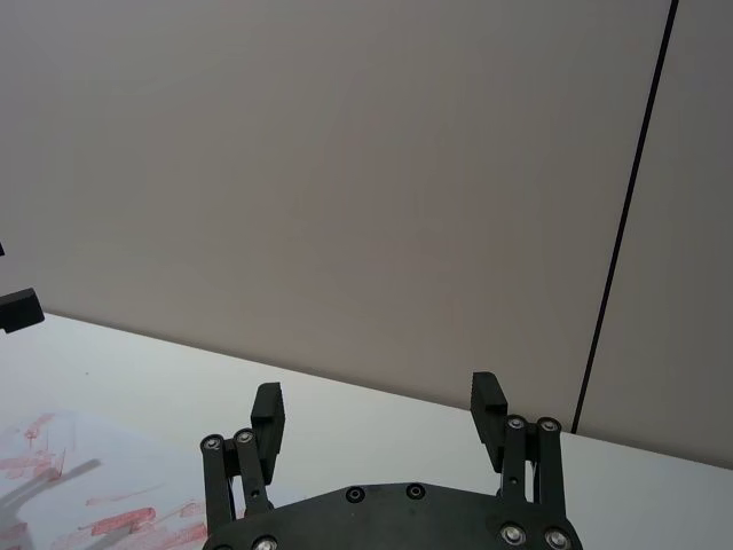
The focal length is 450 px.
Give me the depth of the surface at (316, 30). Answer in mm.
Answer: 422 mm
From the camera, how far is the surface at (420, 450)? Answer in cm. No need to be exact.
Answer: 41 cm
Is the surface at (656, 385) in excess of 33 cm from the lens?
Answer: Yes
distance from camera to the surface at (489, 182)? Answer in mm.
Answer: 416 mm
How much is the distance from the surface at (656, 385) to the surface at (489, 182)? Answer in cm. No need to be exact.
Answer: 25 cm
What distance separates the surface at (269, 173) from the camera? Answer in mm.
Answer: 476 mm
